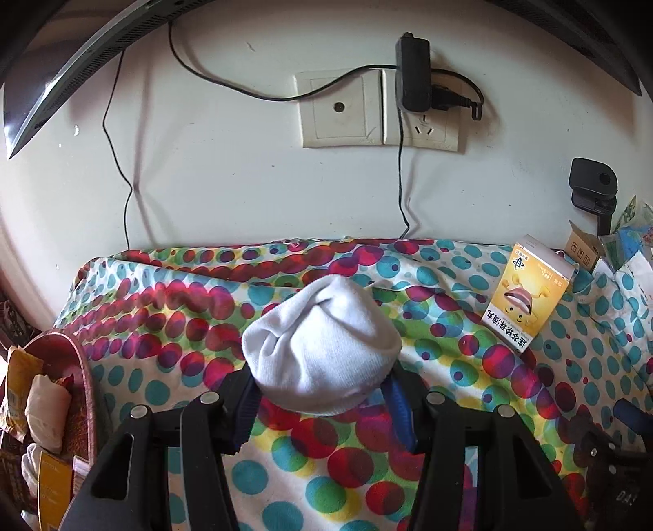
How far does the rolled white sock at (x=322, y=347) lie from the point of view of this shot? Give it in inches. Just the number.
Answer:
3.5
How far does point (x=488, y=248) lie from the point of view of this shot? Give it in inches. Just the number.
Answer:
10.7
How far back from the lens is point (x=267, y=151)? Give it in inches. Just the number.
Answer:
9.6
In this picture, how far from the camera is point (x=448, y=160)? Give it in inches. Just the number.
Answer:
9.1
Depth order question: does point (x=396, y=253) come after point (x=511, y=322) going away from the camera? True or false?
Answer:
True
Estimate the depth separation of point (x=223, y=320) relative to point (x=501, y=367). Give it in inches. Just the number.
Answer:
2.7
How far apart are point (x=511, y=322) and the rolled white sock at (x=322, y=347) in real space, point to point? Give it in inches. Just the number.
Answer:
6.5
